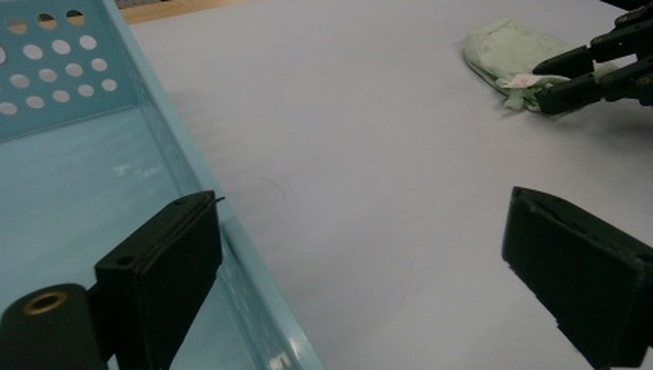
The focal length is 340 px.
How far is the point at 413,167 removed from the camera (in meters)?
0.237

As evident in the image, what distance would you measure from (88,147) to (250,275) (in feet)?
0.657

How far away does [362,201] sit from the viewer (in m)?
0.215

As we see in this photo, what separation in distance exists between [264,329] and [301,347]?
0.025 meters

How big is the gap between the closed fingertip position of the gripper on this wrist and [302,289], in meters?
0.081

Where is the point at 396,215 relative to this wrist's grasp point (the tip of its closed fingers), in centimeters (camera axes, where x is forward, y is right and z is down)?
(9.5, 3.4, 1.1)

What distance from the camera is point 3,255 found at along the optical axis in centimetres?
17.4

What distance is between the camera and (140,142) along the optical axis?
0.231 meters

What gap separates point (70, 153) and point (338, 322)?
0.675 feet

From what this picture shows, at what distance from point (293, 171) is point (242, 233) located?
137mm

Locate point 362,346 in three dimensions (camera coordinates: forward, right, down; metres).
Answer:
(0.159, 0.017, 0.077)

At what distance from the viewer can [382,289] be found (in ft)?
0.583

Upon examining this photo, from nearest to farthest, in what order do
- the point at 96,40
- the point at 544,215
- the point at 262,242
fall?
the point at 544,215, the point at 262,242, the point at 96,40

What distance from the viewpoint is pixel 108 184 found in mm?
207

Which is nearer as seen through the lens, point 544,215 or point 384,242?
point 544,215

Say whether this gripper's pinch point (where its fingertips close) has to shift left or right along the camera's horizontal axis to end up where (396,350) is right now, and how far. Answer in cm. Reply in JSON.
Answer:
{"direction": "right", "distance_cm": 2.4}

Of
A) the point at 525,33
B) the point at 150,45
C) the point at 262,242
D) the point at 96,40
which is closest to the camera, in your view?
the point at 262,242

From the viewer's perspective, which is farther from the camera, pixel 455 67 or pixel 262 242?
pixel 455 67

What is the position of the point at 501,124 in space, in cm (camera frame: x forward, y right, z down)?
(27.4, 14.4, -5.0)

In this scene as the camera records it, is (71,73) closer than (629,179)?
Yes

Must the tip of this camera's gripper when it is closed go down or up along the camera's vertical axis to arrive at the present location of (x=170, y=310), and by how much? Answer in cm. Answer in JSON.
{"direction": "down", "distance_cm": 1.8}

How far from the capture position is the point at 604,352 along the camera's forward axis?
0.207 feet

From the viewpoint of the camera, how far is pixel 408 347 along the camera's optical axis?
16.0 centimetres

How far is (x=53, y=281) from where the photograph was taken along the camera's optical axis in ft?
0.550

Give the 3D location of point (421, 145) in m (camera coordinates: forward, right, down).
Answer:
(0.251, 0.071, -0.030)

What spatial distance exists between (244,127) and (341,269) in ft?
0.439
